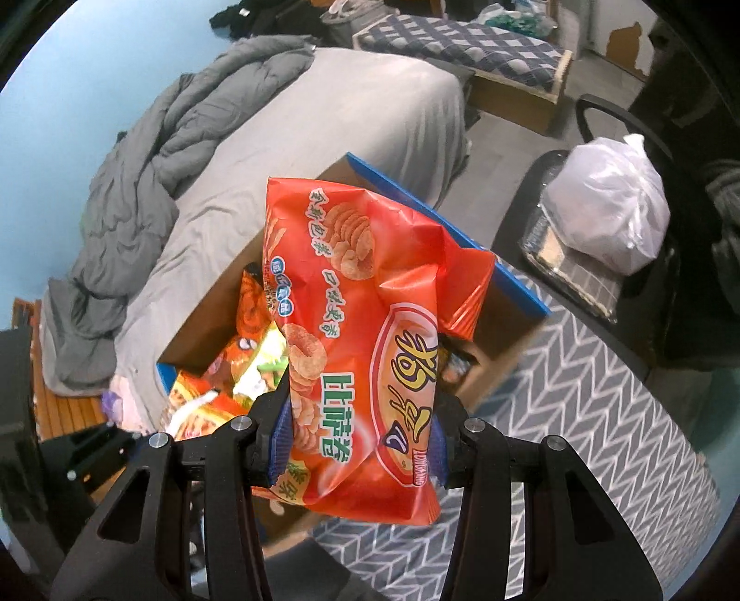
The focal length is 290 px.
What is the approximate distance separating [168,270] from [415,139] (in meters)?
0.951

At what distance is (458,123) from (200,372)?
1088mm

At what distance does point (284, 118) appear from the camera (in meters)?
0.867

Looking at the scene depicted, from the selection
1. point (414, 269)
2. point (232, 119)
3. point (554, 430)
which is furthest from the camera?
point (232, 119)

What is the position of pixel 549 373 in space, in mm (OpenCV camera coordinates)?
(194, 75, 235)

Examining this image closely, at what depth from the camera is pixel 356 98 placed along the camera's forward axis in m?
0.780

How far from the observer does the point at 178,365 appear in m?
0.284

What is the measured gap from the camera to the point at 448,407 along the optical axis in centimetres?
8.9

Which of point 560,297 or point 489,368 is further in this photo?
point 560,297

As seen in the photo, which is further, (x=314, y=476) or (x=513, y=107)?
(x=513, y=107)

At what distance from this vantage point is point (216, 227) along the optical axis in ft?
2.666

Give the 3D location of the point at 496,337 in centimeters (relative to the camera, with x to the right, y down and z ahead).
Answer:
(13.8, 3.8, 26.0)

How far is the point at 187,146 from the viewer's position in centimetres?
89.3

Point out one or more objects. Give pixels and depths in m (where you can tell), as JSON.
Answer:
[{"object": "white plastic bag", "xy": [606, 208]}, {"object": "large red chip bag", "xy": [365, 342], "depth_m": 0.091}]

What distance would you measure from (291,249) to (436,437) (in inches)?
3.10

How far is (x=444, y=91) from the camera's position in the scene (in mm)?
752

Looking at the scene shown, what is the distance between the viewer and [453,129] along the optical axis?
87.2 cm

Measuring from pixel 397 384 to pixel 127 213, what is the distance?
1.208 metres
